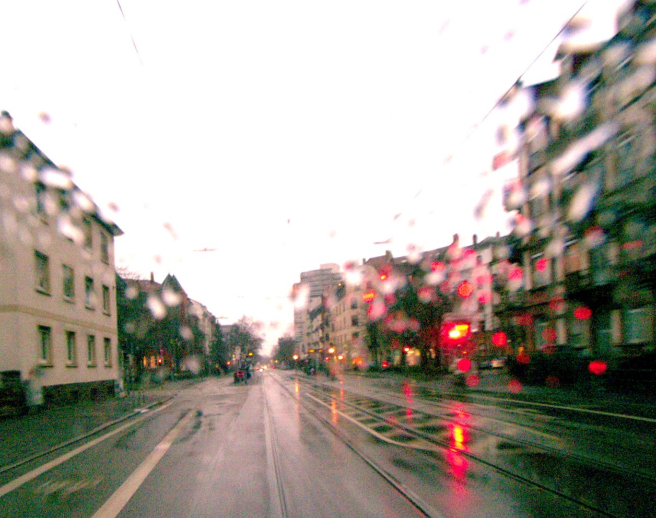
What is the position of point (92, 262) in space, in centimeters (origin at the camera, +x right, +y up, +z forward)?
(-1244, -5, 2409)

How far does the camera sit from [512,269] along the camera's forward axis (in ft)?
242

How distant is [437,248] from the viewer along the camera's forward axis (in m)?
50.9

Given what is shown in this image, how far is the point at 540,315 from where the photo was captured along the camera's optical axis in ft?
105

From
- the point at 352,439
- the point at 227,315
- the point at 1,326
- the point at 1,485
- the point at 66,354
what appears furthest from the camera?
the point at 227,315

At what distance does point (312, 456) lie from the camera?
7827 millimetres

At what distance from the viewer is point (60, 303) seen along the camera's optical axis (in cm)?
1949

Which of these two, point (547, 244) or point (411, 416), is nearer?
point (411, 416)

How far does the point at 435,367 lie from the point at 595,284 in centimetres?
2280

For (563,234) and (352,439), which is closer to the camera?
(352,439)

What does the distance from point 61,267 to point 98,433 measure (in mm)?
10810

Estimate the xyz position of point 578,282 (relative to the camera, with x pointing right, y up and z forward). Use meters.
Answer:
(12.48, -1.52, 26.94)

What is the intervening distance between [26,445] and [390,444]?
26.9 ft

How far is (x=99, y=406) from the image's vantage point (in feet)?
64.6

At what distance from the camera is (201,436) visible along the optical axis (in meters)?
10.6

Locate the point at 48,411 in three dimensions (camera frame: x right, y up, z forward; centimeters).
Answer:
(-1120, -588, 1684)

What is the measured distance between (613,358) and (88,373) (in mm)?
22478

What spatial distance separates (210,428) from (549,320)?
83.1 feet

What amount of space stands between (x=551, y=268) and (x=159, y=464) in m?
28.3

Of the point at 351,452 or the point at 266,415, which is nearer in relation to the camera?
the point at 351,452

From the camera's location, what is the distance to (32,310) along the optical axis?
16796 millimetres

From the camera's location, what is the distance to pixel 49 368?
57.5ft

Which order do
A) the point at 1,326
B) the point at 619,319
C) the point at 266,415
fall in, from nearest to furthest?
the point at 266,415
the point at 1,326
the point at 619,319
